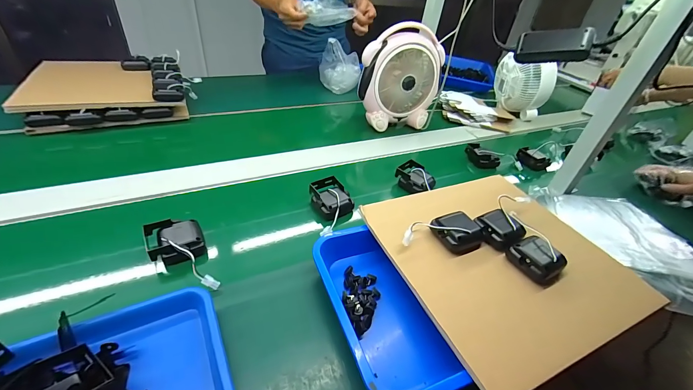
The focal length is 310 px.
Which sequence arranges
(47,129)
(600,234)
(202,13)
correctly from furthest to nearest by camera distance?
(202,13)
(47,129)
(600,234)

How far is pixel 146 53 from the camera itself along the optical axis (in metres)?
2.053

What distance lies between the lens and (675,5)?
0.534 metres

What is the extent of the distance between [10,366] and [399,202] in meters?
0.549

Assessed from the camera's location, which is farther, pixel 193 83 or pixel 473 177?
pixel 193 83

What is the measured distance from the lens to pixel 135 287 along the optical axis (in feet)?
1.544

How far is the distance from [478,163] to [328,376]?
2.207ft

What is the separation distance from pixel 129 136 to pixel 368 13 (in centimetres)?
83.3

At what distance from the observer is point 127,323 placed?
1.292 ft

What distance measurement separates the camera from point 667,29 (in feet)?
1.776

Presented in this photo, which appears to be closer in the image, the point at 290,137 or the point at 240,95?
the point at 240,95

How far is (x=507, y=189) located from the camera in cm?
63.6

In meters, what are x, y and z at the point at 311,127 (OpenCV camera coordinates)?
(-0.136, -0.260, 1.181)

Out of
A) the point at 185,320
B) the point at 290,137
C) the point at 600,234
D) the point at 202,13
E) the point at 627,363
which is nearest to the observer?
the point at 185,320

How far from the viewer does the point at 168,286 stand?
504 millimetres

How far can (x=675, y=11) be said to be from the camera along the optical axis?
1.750 ft

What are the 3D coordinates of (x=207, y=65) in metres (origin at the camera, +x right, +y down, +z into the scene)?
(-0.925, -0.864, 2.059)

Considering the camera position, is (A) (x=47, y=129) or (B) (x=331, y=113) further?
(B) (x=331, y=113)

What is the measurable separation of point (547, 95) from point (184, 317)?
48.17 inches

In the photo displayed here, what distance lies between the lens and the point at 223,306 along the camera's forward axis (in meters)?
0.449

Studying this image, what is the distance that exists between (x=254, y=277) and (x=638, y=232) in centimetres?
79.9

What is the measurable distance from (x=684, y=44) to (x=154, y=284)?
265.2 cm

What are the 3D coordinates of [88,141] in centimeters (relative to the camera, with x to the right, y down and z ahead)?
(-63.0, -13.0, 75.3)
